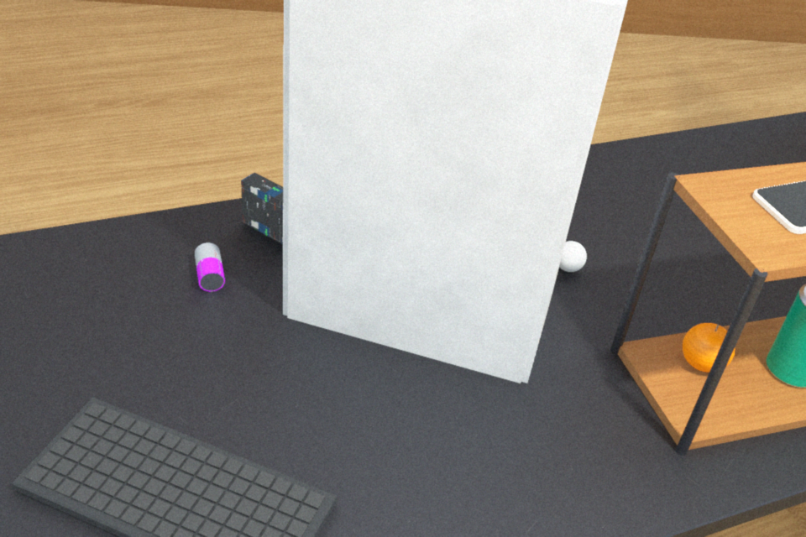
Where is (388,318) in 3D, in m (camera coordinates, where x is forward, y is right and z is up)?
(1.094, -0.018, -0.060)

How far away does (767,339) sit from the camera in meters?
1.174

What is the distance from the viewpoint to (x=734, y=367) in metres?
1.127

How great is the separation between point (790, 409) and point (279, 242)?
69.2 centimetres

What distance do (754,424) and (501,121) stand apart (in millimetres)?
484

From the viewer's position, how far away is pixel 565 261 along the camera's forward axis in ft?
4.074

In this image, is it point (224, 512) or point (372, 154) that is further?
point (372, 154)

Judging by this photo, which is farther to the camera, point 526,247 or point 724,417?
point 724,417

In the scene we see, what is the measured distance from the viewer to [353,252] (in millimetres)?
1047

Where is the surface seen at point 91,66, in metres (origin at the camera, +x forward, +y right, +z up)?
(3.457, -1.194, 0.773)

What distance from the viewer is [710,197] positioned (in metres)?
0.954

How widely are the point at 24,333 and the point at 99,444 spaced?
0.220 metres

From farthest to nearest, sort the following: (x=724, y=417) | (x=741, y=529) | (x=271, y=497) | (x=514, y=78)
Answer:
(x=741, y=529)
(x=724, y=417)
(x=271, y=497)
(x=514, y=78)

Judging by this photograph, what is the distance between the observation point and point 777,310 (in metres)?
1.241

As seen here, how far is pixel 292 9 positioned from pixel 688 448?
644 mm

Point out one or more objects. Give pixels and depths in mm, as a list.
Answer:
- box (263, 205): 1241 mm
- battery (209, 267): 1157 mm

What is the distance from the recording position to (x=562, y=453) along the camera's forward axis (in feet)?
3.332

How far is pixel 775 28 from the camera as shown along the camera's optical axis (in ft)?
13.601
